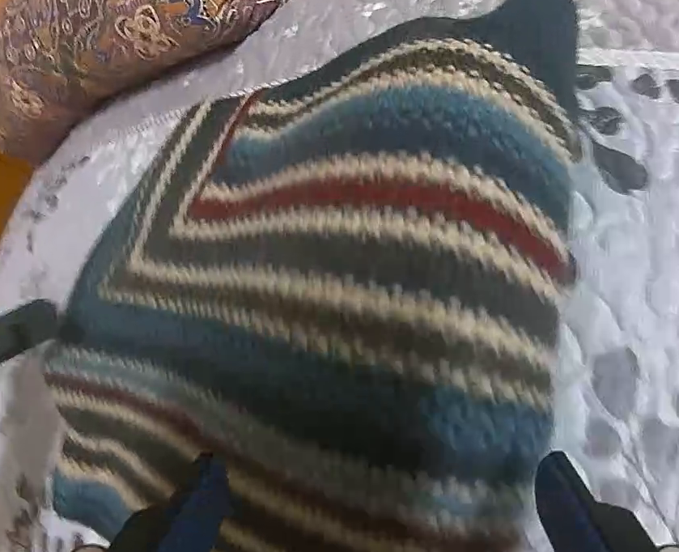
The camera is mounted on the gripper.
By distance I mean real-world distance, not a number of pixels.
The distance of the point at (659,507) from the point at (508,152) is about 0.136 m.
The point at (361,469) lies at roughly 0.133 m from the camera.
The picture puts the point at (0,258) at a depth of 0.678 m.
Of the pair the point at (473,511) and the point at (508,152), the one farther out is the point at (508,152).
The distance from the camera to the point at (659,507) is 0.137 m.
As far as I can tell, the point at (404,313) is 0.137 m from the camera.
